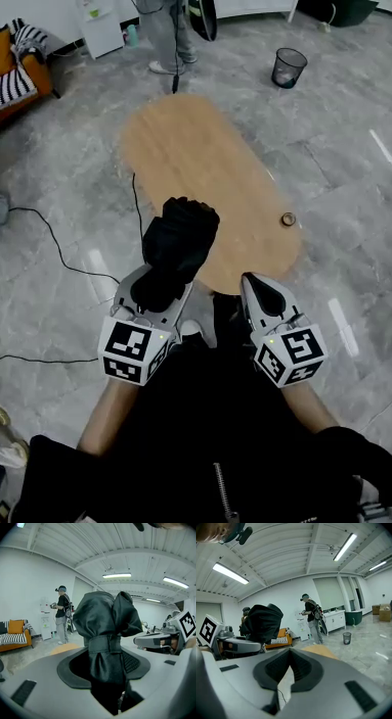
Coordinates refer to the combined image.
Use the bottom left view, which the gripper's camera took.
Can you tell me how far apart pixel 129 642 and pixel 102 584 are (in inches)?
132.87

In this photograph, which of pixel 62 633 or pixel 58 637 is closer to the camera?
pixel 62 633

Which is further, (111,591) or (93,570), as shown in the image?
(111,591)

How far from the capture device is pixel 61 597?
115.9 centimetres

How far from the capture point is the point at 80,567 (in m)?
1.888

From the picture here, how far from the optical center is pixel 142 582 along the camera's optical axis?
1.953 metres

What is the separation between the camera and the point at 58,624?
1.285m

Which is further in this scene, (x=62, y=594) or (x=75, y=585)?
(x=75, y=585)

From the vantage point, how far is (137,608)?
417.8 centimetres

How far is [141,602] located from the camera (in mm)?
3951

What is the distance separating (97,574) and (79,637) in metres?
2.915

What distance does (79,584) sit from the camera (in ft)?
8.145

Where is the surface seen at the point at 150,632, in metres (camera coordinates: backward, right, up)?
(-1.165, 1.389, -0.324)

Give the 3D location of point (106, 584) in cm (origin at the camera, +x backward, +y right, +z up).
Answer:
(-290.9, 48.0, 211.0)

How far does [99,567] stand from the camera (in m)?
1.813

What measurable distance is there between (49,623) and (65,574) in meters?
1.824

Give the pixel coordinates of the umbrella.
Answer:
(104,634)

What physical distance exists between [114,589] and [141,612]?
2.934 m
